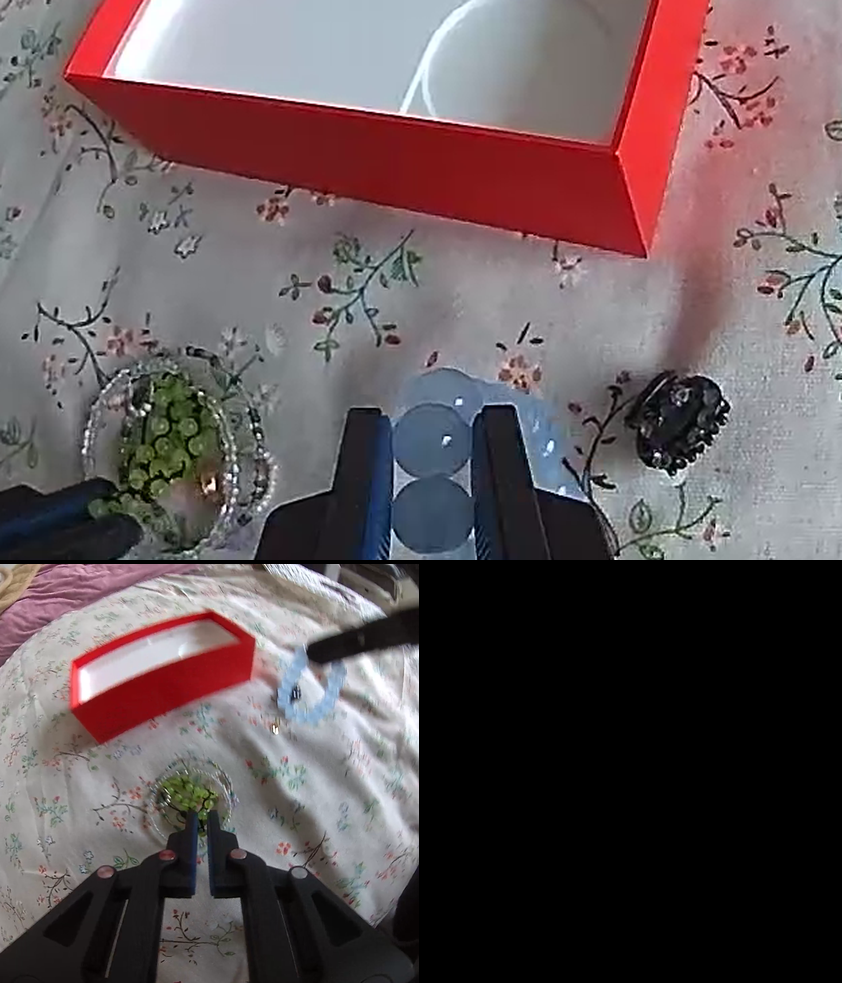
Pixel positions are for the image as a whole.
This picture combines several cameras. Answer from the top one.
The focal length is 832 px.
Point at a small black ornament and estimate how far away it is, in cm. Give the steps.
Location: (675, 419)
Endpoints: (638, 454), (714, 382)
Span in the image = sqrt((714 - 638)**2 + (454 - 382)**2) = 105 px
Actual span ~ 2.4 cm
Depth = focal length * actual span / span in the image = 832 * 2.4 / 105 = 19.0 cm
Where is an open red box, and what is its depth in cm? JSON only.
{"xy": [392, 29], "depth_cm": 22.7}
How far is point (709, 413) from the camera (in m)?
0.17
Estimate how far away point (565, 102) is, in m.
0.20
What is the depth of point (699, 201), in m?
0.21
